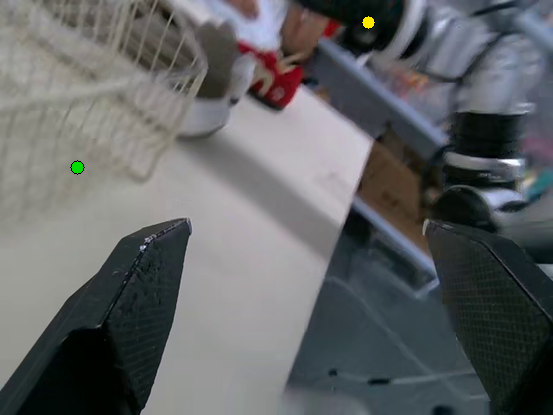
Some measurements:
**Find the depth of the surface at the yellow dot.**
0.29 m

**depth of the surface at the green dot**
0.25 m

